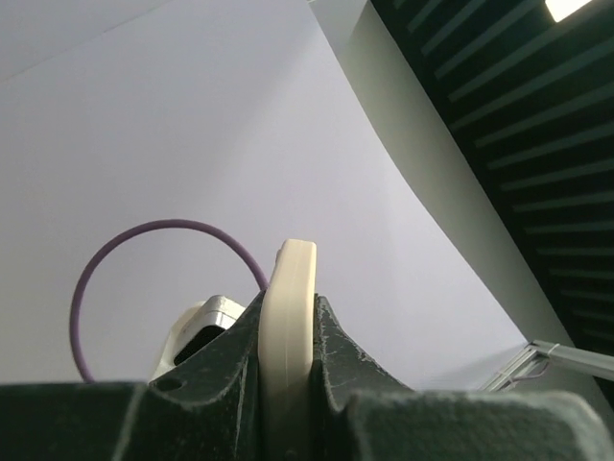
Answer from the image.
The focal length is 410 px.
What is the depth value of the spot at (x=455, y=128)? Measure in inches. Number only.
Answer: 97.8
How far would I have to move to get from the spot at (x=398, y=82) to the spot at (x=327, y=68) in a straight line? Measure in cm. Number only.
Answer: 168.2
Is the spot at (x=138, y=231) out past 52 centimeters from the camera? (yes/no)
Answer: yes
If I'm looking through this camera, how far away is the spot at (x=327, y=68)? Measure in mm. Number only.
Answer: 911
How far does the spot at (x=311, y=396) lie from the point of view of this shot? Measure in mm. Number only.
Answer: 90
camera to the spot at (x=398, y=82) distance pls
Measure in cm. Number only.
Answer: 243.1
